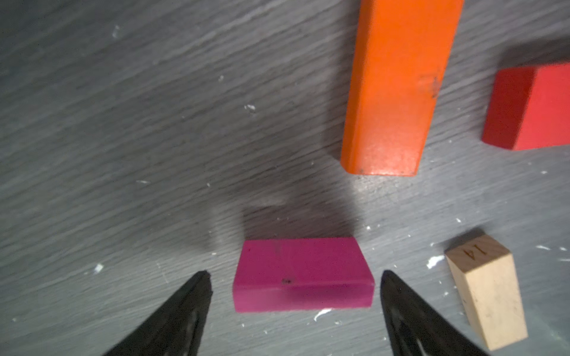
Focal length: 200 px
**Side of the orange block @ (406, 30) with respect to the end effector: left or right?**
Right.

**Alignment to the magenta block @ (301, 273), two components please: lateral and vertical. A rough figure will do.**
Right: 0 cm and up: 1 cm.

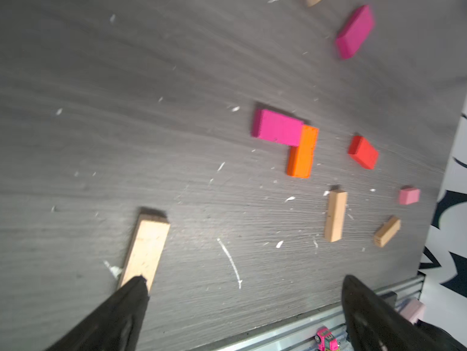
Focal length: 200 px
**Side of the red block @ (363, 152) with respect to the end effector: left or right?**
Right.

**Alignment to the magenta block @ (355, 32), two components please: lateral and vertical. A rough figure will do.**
Right: 15 cm and up: 12 cm.

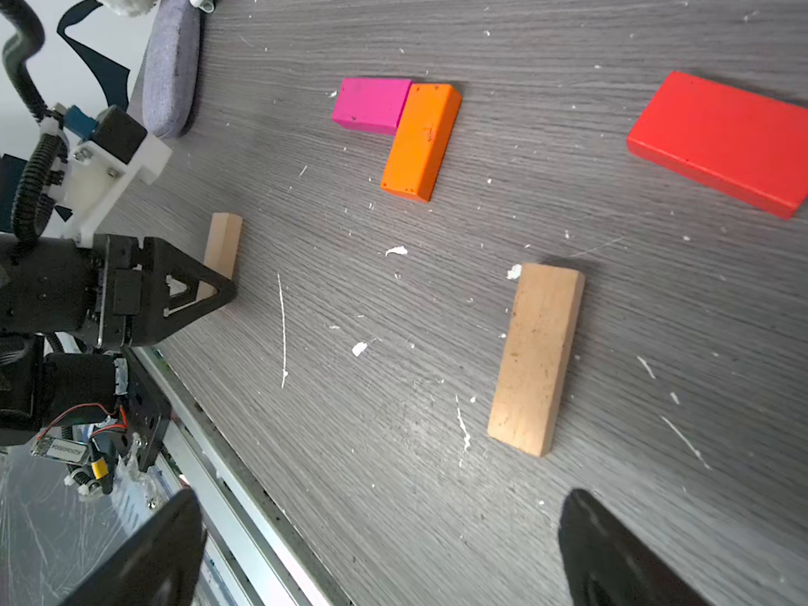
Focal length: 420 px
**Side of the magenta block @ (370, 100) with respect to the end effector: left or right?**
Left.

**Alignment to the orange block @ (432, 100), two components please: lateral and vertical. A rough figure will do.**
Right: 2 cm and up: 6 cm.

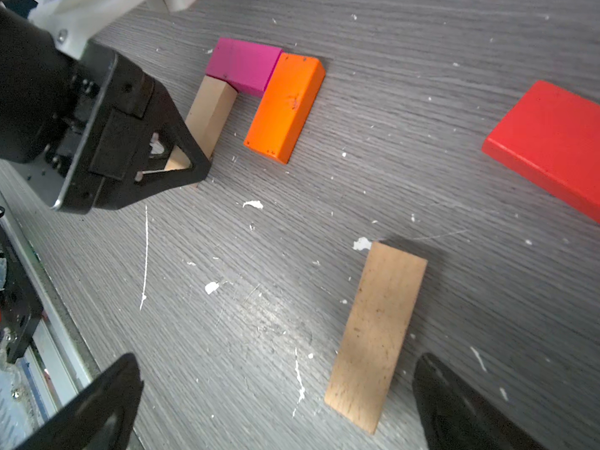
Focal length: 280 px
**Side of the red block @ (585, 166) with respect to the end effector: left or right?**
Right.

